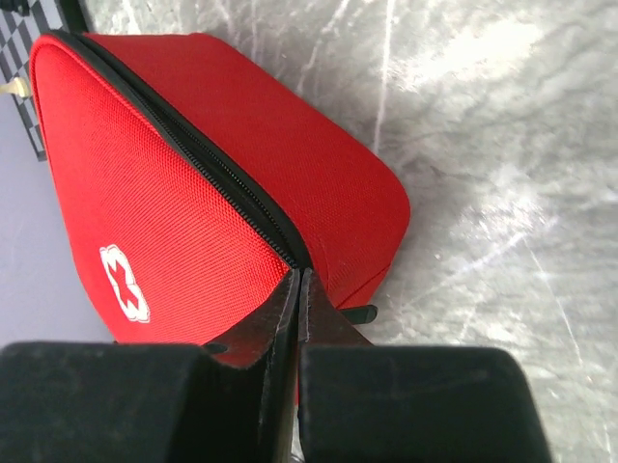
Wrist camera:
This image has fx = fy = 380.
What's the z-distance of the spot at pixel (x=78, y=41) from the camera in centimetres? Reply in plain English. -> The estimated depth of the spot at pixel (x=78, y=41) from the camera is 19.2 cm.
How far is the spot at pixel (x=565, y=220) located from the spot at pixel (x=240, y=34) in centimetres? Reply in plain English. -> A straight line from the spot at pixel (x=565, y=220) to the spot at pixel (x=240, y=34) would be 21.6 cm long.
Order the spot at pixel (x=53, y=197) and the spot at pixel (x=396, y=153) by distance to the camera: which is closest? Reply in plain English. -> From the camera's viewpoint, the closer of the spot at pixel (x=53, y=197) and the spot at pixel (x=396, y=153) is the spot at pixel (x=396, y=153).
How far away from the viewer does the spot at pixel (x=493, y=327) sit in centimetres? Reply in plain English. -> Measured from the camera, the spot at pixel (x=493, y=327) is 20.0 cm away.
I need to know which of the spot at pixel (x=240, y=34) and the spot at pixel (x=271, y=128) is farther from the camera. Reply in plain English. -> For the spot at pixel (x=240, y=34) versus the spot at pixel (x=271, y=128), the deeper object is the spot at pixel (x=240, y=34).
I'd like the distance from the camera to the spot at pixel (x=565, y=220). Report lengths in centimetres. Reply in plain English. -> Relative to the camera, the spot at pixel (x=565, y=220) sits at a depth of 16.0 cm.
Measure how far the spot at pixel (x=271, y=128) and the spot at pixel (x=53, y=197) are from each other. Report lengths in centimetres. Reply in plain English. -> The spot at pixel (x=271, y=128) and the spot at pixel (x=53, y=197) sit about 69.8 cm from each other.
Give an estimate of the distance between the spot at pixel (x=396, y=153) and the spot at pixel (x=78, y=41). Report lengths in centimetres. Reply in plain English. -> The distance from the spot at pixel (x=396, y=153) to the spot at pixel (x=78, y=41) is 17.4 cm.
